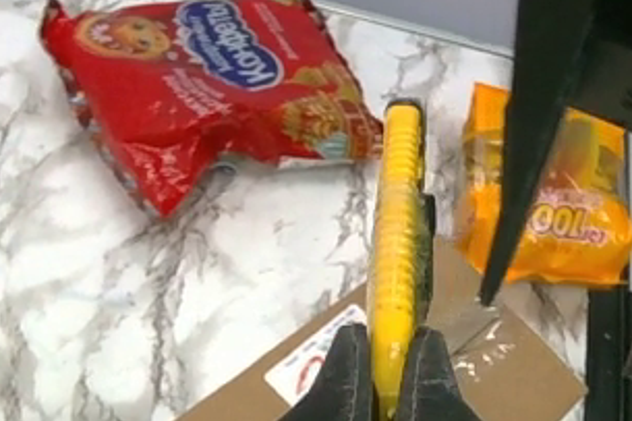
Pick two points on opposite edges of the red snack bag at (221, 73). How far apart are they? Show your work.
Actual size ≈ 21.7 cm
Edges: (78, 116), (331, 42)
Apparent size = sqrt((331 - 78)^2 + (116 - 42)^2) = 264 px
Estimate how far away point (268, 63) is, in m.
0.652
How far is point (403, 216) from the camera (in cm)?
17.5
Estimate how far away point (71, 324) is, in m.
0.565
